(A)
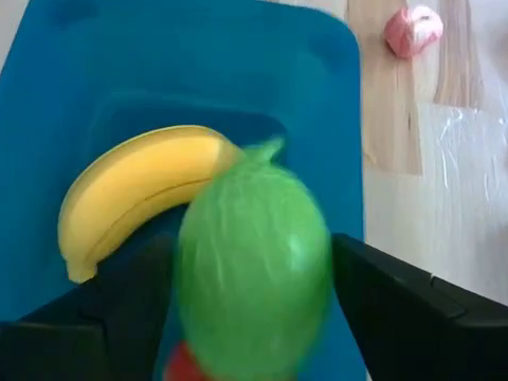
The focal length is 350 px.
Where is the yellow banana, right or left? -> Left
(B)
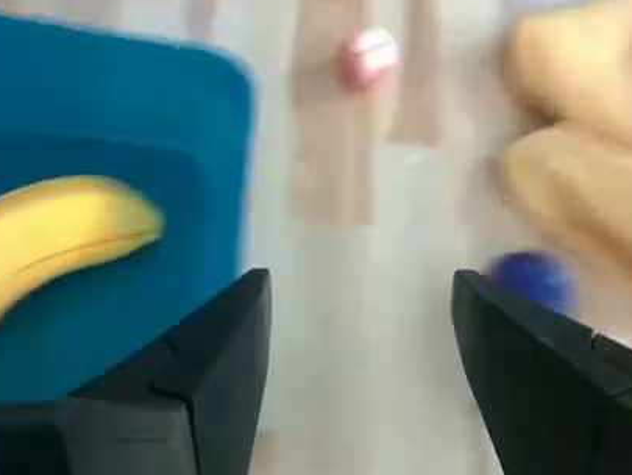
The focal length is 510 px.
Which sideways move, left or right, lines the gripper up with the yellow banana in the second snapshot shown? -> Left
